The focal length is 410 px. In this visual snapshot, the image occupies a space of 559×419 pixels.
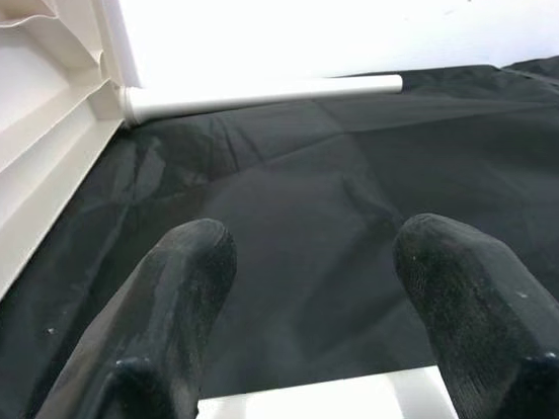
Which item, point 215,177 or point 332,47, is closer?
point 215,177

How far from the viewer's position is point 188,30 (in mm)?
573

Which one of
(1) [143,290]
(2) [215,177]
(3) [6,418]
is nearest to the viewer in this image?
(1) [143,290]

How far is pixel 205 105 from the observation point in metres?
0.549

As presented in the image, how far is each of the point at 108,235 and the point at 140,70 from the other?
1.167ft

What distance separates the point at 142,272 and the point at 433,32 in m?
0.672

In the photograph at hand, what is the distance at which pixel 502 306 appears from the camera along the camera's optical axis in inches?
2.43

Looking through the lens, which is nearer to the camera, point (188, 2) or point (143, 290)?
point (143, 290)

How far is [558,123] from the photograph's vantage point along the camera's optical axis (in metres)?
0.451

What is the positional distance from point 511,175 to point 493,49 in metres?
0.415

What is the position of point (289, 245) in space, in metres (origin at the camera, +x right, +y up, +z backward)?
(0.006, -0.024, -0.274)

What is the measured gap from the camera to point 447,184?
1.078 feet

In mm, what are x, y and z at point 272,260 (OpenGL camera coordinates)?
(-4, -32, -261)

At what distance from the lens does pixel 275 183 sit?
14.37 inches

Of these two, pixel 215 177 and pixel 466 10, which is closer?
pixel 215 177

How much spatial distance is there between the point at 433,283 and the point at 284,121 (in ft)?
1.423

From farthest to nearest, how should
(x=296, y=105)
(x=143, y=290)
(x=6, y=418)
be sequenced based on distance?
(x=296, y=105), (x=6, y=418), (x=143, y=290)

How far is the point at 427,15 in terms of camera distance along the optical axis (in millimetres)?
613

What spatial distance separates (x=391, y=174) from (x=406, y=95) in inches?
8.79

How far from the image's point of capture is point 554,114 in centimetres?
47.6

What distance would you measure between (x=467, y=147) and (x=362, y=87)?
21.5cm

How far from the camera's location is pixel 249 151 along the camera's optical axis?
0.434m

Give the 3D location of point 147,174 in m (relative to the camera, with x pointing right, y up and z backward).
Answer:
(-0.133, 0.035, -0.415)
